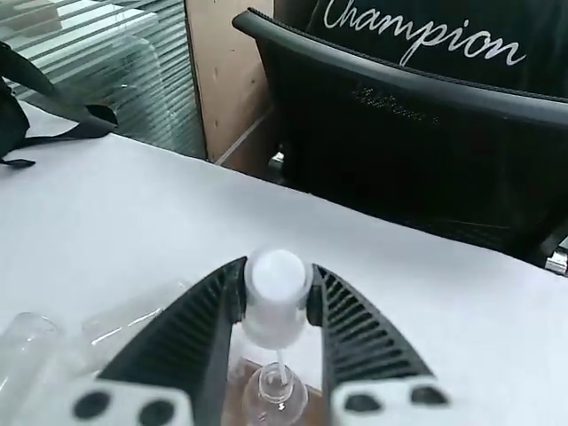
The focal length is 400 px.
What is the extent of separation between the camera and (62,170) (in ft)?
1.817

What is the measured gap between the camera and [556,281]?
1.365 ft

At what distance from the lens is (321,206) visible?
0.503 m

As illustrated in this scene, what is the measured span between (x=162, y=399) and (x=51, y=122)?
681 mm

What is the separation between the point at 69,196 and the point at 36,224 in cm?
5.3

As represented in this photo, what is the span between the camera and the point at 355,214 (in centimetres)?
49.2

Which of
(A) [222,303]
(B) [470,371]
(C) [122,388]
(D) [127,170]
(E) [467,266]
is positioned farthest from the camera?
(D) [127,170]

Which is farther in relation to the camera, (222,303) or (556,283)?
(556,283)

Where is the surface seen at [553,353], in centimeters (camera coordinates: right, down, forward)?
(24.7, 13.1, 36.2)

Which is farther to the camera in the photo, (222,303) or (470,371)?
(470,371)

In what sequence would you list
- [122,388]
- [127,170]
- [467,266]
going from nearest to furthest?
1. [122,388]
2. [467,266]
3. [127,170]

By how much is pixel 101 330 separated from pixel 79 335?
0.065 ft

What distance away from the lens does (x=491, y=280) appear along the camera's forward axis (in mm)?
420

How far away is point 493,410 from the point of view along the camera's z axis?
0.329 metres

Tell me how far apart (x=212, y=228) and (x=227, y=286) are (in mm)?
361

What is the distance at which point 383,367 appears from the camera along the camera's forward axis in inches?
3.42

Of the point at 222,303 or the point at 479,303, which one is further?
the point at 479,303

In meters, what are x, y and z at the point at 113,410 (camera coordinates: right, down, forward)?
(-0.030, 0.036, 0.072)

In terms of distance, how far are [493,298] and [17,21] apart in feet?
2.662

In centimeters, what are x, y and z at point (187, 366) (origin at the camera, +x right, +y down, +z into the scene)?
(-2.0, 3.4, 8.7)

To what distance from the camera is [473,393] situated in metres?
0.339

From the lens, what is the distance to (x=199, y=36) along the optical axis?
3.063 feet

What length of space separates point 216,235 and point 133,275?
99 millimetres
